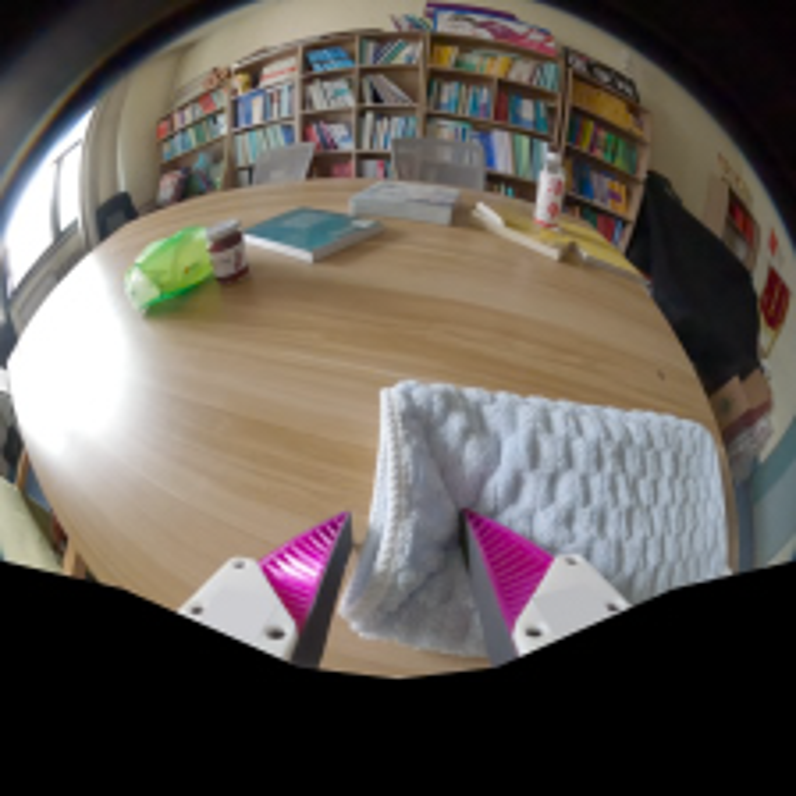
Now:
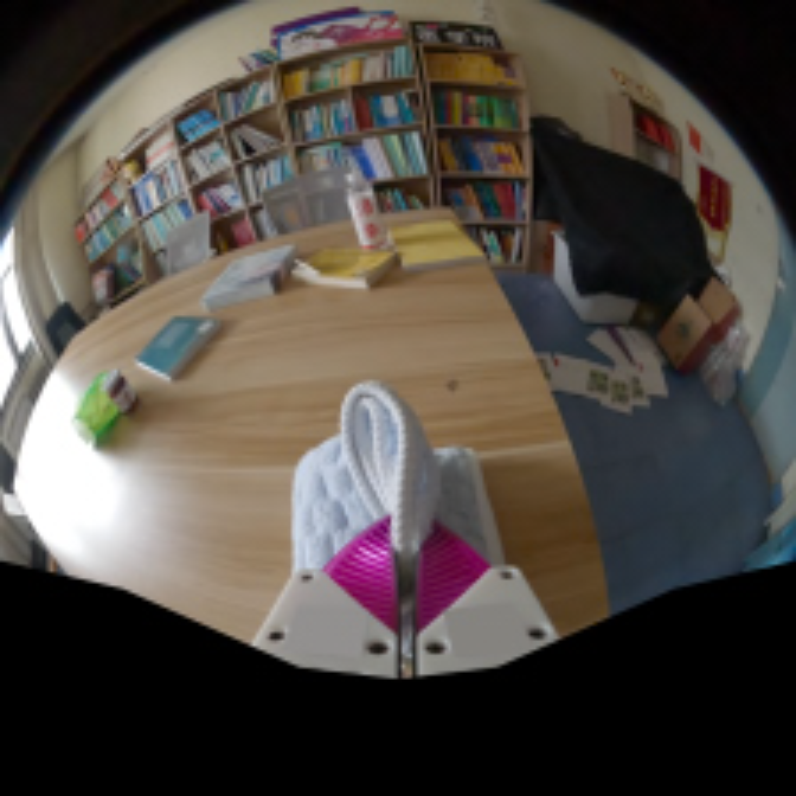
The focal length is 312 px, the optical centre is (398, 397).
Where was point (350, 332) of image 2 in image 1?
[557, 290]
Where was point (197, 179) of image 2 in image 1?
[311, 109]
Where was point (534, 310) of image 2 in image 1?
hidden
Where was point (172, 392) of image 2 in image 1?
[312, 274]
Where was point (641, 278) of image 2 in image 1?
[704, 347]
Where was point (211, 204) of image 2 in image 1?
[318, 137]
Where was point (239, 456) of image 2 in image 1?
[468, 372]
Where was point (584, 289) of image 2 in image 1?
hidden
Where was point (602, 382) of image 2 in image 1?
hidden
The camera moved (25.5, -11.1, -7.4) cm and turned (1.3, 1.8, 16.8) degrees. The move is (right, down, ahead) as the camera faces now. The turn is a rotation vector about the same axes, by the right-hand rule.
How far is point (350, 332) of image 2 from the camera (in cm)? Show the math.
Same point in image 1: (557, 290)
Lens distortion: too large to triangulate
Estimated depth ≈ 50.1 cm
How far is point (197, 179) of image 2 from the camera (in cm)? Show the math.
Same point in image 1: (311, 109)
Lens distortion: too large to triangulate
Estimated depth ≈ 133.0 cm
